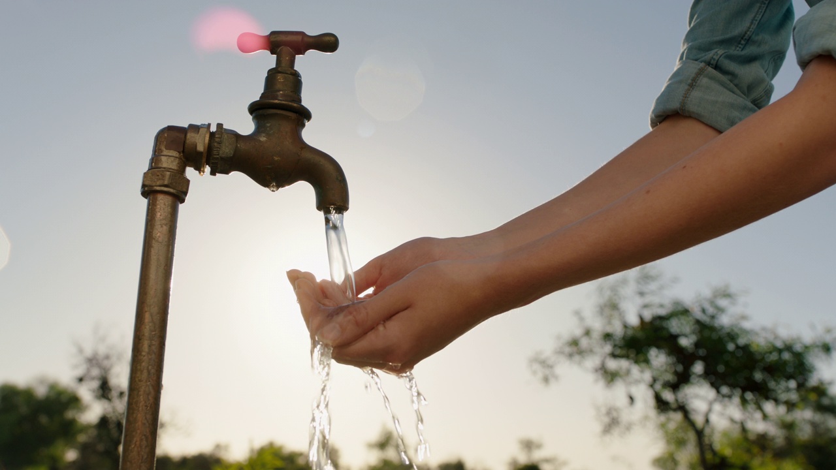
Operator: What's the depth of the faucet at (170, 192) in this frame, in cm? Leave out the unit.
Robot: 69
Operator: So how far away from us is the vertical pipe at (149, 333) in this picture, in cm? Leave out the unit.
Robot: 65
Operator: How far is the surface at (739, 163) from me, looking through this camera, in cm? Leave out the unit.
Robot: 52
Operator: Can you estimate how far the vertical pipe at (149, 333) is from the faucet at (170, 192), in cm? Leave out the unit.
Robot: 11
Operator: From the surface at (558, 267), how far is the surface at (387, 316), in cm? Leave out the unit.
Robot: 11
Operator: Can you tell how far the surface at (716, 162) is from the camera, in cm? Leave out the unit.
Robot: 53
